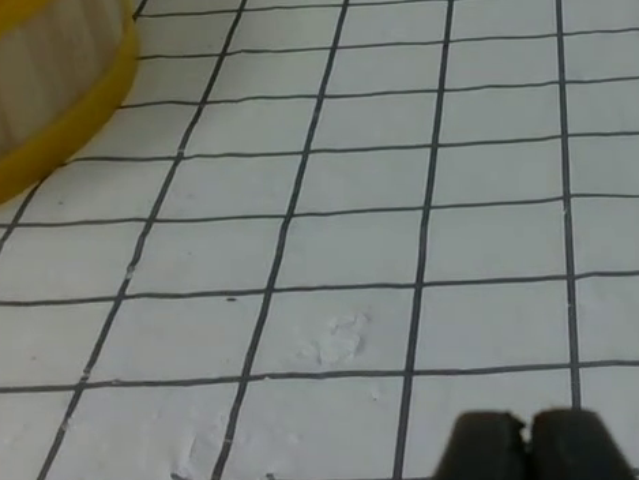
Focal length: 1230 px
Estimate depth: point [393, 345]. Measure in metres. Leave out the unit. 0.365
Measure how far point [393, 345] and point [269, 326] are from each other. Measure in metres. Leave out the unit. 0.040
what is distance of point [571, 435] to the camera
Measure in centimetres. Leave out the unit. 10.7
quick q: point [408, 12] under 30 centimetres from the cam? no
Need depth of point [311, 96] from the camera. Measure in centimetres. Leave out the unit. 49.1
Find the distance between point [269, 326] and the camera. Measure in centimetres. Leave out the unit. 38.1
